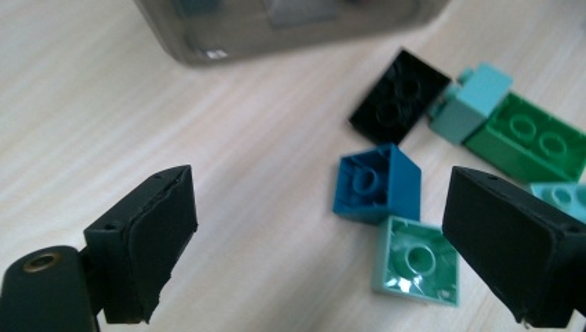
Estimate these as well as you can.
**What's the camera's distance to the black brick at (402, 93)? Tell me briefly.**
The estimated depth of the black brick at (402, 93) from the camera is 16 cm.

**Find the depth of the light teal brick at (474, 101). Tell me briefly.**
The light teal brick at (474, 101) appears at a camera distance of 15 cm.

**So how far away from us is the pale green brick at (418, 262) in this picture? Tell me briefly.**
The pale green brick at (418, 262) has a depth from the camera of 13 cm.

